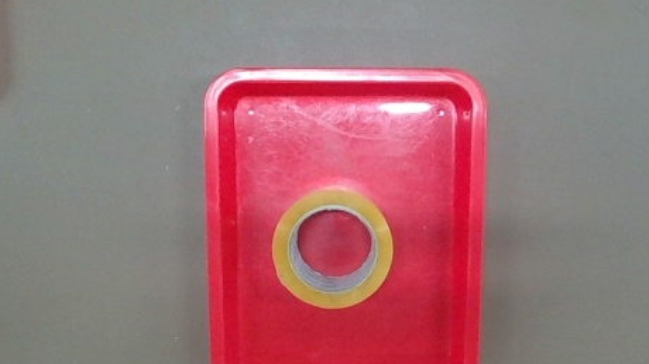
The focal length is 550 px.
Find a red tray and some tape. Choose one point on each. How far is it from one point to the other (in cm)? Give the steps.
Red tray: pixel (367, 153), depth ≈ 54.3 cm
Tape: pixel (323, 291), depth ≈ 50.7 cm
Offset across the image ≈ 13.8 cm
Depth offset = 54.3 - 50.7 = 3.6 cm
Total distance = √(offset across the image² + depth offset²) = √(13.8² + 3.6²) = 14.3 cm
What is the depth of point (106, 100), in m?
0.54
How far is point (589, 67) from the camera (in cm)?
53.3
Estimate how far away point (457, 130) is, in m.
0.54
